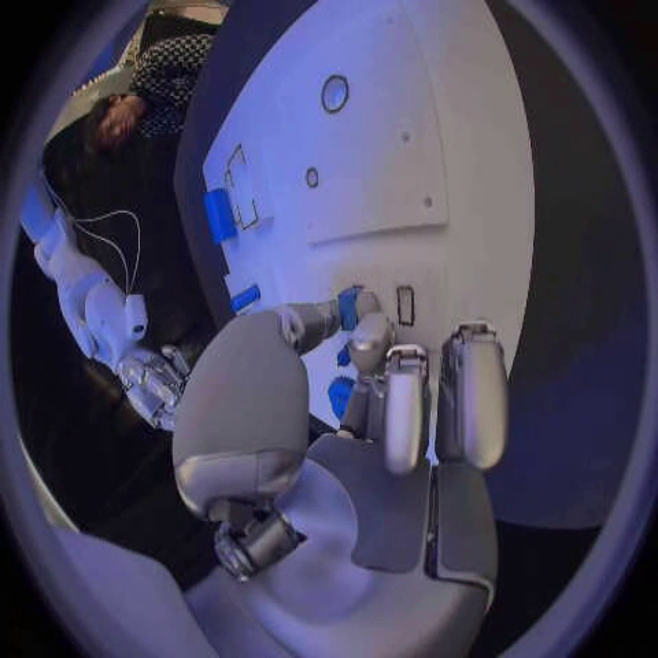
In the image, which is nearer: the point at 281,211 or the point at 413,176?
the point at 413,176

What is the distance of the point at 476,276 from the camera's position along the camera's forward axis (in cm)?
8.9

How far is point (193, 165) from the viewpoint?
25.8 cm

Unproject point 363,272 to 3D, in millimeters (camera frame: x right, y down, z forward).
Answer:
(23, -34, 134)

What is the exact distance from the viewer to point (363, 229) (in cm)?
11.6

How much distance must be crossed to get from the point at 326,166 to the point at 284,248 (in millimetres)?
88

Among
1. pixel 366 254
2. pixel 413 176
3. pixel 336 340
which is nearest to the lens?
pixel 413 176

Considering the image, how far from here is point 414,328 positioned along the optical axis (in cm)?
12.5

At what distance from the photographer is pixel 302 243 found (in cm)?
16.3

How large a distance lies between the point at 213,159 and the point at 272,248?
17.8cm

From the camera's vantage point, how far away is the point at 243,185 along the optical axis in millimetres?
158

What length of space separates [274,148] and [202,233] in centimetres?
33.5

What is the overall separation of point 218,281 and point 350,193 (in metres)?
0.383

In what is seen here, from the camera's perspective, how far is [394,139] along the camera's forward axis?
80mm

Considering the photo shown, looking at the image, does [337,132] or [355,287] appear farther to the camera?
[355,287]

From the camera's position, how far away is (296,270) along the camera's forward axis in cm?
18.3

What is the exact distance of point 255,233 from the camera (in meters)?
0.205

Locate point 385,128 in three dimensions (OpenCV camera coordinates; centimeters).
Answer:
(3.0, -9.3, 8.0)

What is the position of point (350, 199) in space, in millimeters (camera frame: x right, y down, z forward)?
(11, -70, 113)

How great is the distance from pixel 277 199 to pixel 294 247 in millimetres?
43

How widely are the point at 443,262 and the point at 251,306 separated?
0.815ft

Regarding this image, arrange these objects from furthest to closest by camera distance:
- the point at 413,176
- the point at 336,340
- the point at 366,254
the point at 336,340 → the point at 366,254 → the point at 413,176

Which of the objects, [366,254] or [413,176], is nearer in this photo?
[413,176]
